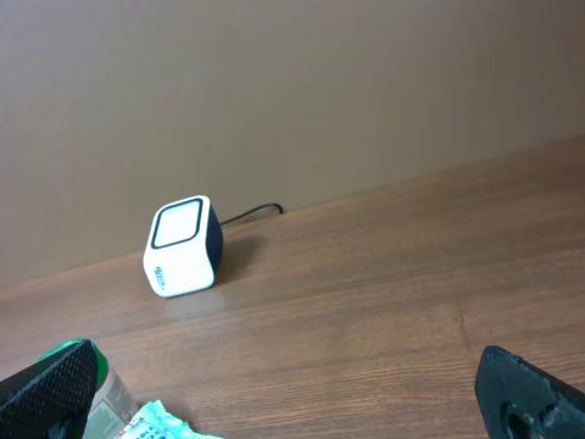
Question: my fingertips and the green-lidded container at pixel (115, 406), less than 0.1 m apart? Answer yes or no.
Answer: No.

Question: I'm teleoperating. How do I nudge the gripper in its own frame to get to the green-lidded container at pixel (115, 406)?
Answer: 0.133 m left / 0.187 m down / 0.143 m forward.

